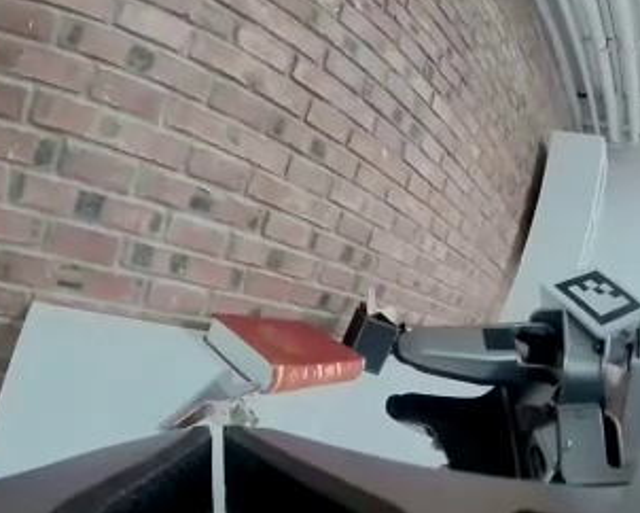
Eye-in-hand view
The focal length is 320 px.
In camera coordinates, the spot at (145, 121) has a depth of 40.5cm.
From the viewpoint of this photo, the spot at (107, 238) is 40.6cm away.
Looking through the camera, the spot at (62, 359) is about 26.9cm away.
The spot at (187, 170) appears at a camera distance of 46.9cm.
